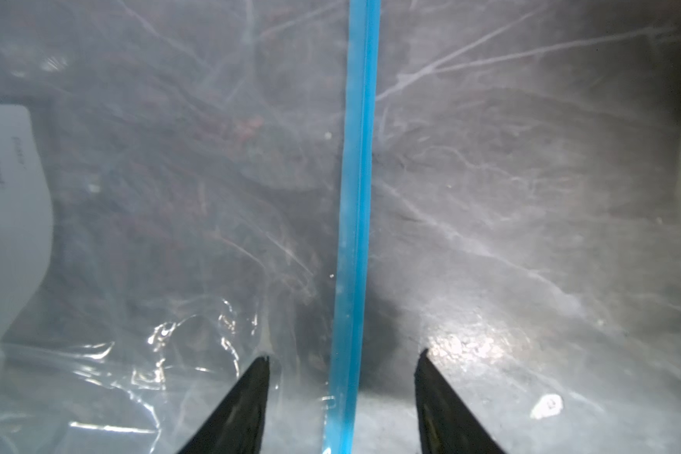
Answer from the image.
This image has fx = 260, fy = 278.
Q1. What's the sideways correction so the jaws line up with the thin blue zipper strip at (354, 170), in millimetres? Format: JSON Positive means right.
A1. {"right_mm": 3}

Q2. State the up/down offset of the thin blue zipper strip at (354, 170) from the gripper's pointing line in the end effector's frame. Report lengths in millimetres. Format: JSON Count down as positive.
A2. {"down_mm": -58}

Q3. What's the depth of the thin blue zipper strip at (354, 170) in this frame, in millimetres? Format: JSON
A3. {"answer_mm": 106}

